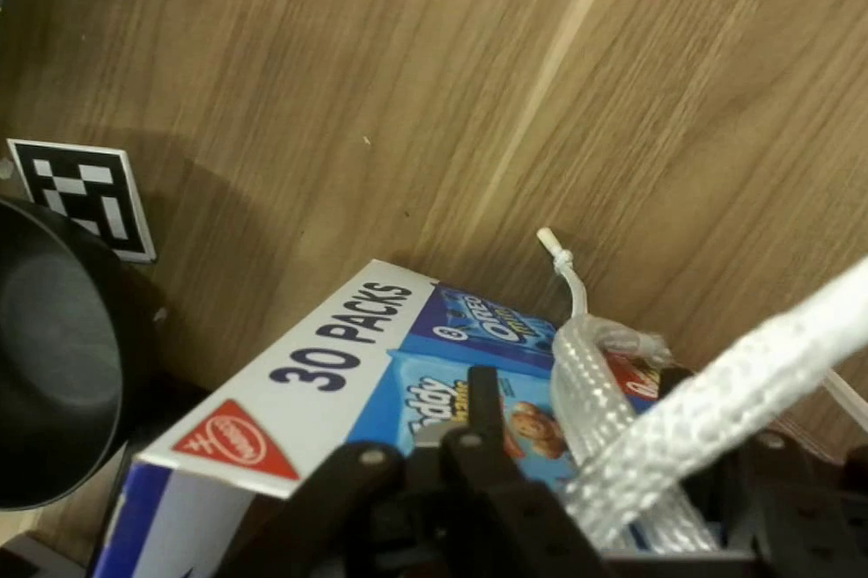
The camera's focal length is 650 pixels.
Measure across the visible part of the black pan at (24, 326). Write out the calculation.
Physical size: about 16.4 cm
Edge pixels: (27, 203), (27, 507)
Apparent size = 507 - 203 = 304 px
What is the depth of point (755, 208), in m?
0.34
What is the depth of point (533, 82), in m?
0.34
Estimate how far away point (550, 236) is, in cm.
35.2
